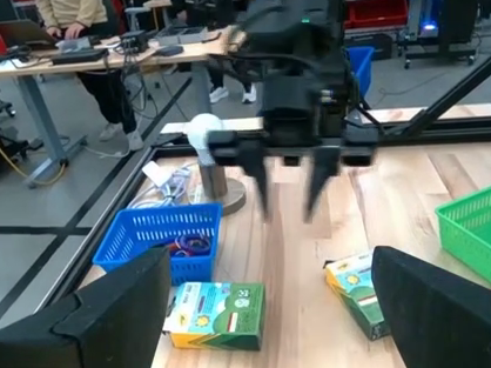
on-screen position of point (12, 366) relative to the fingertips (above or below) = below
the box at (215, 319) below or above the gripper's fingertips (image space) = below
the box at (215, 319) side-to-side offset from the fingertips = 3.8 centimeters left
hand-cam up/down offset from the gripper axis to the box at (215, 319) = 20.4 centimeters down
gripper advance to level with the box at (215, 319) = 24.3 centimeters
